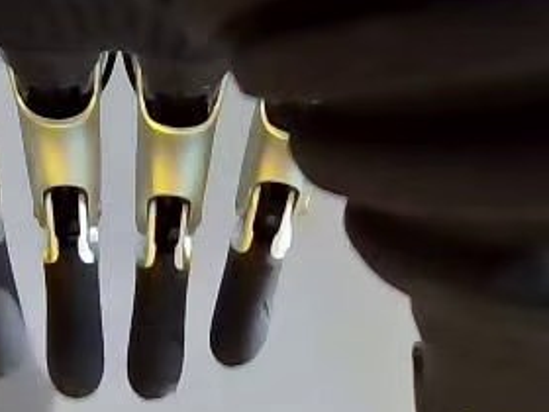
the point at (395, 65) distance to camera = 70 millimetres.
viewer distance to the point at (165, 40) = 82 millimetres.
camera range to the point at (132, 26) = 79 millimetres.
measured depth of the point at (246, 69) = 78 millimetres.
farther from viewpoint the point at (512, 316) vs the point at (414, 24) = The point at (512, 316).
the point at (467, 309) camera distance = 100 millimetres.
